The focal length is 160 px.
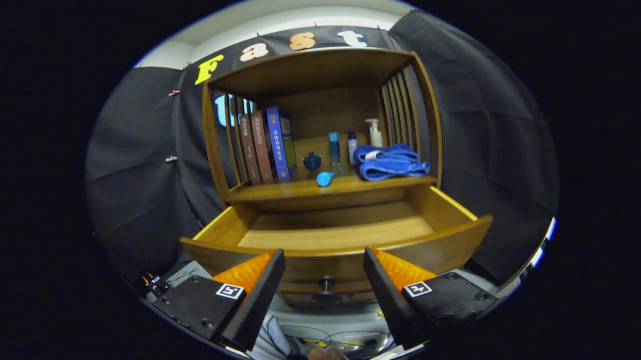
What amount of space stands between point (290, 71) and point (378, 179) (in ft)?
1.442

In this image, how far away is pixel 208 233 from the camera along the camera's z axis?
0.266 m

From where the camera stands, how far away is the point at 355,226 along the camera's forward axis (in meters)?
0.402

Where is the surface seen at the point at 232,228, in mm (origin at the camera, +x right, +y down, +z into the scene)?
(-234, 122, 355)

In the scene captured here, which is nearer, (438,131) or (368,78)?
(438,131)

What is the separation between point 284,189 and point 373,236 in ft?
0.844

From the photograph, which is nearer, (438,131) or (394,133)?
(438,131)

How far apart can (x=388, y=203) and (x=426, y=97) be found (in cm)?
37.2

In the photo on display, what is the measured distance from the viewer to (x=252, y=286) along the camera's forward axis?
7.6cm

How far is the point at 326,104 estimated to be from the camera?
60.4 centimetres

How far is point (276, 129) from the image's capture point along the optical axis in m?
0.484

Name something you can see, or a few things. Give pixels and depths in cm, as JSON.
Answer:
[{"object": "folded blue towel", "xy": [391, 157], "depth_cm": 38.4}, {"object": "white pump bottle", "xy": [373, 132], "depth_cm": 55.1}, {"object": "bench", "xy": [300, 189], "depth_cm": 39.8}, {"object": "small blue cup", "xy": [325, 178], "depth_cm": 38.8}, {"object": "little blue pot", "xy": [311, 161], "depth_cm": 57.0}, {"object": "tall blue bottle", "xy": [334, 149], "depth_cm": 57.4}]

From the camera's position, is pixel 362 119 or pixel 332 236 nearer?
pixel 332 236

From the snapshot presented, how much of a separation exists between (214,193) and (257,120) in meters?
0.958

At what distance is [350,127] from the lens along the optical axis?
0.639 metres

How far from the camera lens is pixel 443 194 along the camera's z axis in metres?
0.286

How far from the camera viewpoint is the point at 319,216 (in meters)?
0.471

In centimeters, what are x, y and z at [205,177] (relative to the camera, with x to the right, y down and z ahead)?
(-93.2, -7.9, 103.2)
